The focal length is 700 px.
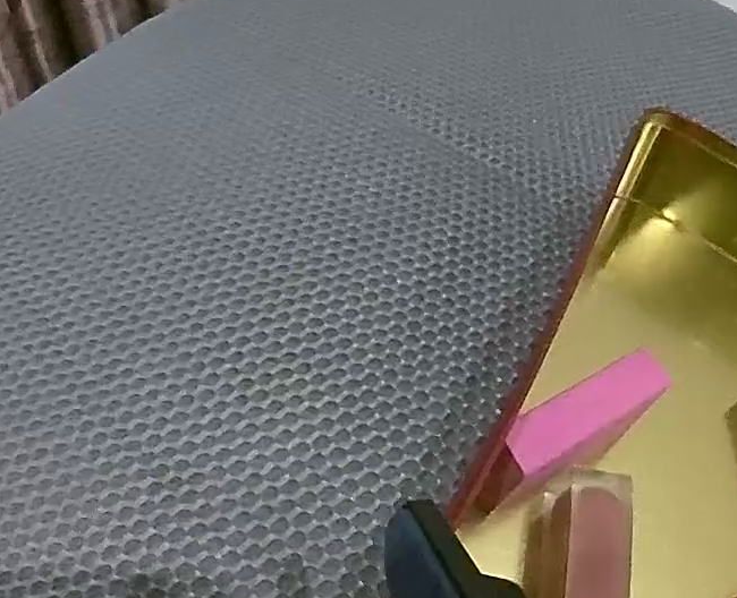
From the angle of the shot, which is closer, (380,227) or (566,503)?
(566,503)

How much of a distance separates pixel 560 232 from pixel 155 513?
18.2 centimetres

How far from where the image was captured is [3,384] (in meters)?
0.205

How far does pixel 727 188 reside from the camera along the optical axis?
24.8 cm

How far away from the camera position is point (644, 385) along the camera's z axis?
0.620 ft

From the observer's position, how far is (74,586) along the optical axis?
0.554 feet

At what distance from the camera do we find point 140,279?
237 millimetres

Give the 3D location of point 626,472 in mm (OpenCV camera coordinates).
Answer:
(85, 53, 208)

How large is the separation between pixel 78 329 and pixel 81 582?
89 mm

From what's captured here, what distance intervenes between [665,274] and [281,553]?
17.8cm

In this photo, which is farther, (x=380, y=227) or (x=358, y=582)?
(x=380, y=227)

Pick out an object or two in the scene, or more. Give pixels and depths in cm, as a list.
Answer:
- pink bar (590, 425): 17.9 cm
- gold-lined tray (692, 238): 27.0 cm
- small bottle (590, 555): 16.9 cm

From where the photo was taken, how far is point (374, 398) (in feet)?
0.712

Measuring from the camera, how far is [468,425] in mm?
214

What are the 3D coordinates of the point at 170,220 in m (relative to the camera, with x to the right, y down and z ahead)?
(-0.074, -0.030, 0.256)

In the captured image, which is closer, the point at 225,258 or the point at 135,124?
the point at 225,258

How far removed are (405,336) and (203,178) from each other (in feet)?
0.349

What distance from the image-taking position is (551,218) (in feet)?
0.893
